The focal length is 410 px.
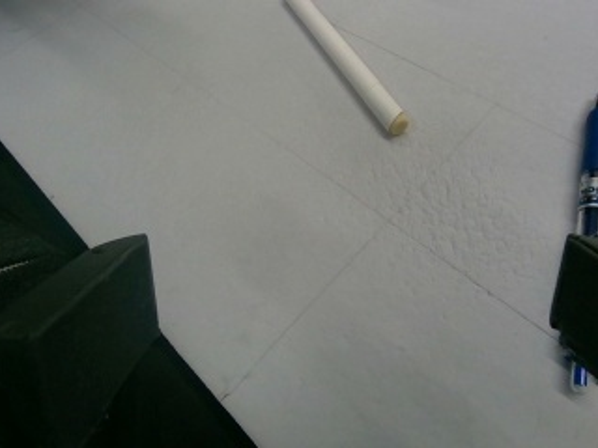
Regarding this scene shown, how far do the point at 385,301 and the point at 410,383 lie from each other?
35mm

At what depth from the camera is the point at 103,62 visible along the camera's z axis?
286 millimetres

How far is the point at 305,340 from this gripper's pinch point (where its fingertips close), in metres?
0.077

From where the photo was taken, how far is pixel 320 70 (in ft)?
0.815

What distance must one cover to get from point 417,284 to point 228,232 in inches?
3.73

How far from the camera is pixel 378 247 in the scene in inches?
7.43

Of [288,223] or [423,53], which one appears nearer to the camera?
[288,223]

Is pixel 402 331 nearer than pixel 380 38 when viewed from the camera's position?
Yes

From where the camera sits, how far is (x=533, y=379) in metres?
0.152

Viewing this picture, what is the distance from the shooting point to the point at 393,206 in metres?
0.197

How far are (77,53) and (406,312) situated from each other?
287 millimetres

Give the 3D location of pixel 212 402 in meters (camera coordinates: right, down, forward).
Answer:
(-0.036, 0.074, 0.170)

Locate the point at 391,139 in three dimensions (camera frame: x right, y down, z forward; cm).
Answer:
(5.0, -4.5, 21.6)

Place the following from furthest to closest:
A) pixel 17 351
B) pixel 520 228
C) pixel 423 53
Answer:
pixel 423 53 → pixel 520 228 → pixel 17 351

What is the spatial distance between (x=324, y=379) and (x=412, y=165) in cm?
11.3

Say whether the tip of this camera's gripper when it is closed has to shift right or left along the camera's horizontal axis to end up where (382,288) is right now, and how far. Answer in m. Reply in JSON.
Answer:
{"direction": "right", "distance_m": 0.024}

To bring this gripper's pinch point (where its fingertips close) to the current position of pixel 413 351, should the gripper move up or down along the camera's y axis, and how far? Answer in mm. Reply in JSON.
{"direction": "down", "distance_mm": 46}

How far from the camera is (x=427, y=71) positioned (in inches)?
9.18

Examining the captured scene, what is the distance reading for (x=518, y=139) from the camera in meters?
0.203

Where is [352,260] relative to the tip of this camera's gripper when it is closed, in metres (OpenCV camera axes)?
(0.011, 0.011, 0.076)

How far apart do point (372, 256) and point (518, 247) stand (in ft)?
0.213

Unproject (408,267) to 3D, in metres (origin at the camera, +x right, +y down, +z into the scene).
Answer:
(0.050, 0.020, 0.182)

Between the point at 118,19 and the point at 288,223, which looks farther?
the point at 118,19

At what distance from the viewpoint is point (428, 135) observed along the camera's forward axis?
0.213 meters

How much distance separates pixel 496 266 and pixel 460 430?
0.069m

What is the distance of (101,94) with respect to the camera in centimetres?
27.1

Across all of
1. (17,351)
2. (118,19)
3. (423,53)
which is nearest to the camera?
(17,351)
